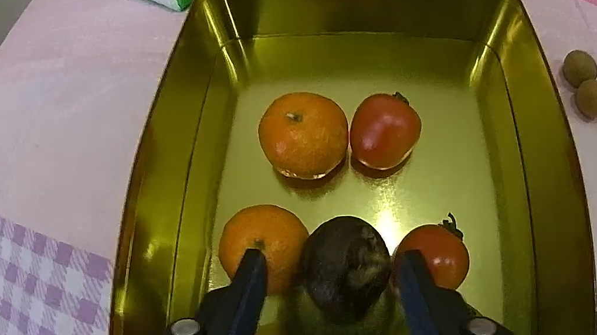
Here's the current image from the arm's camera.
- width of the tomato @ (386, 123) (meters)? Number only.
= 0.03
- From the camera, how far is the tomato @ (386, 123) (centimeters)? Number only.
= 15
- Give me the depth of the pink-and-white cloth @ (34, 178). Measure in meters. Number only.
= 0.18
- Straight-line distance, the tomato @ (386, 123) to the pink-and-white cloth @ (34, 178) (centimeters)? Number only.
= 23
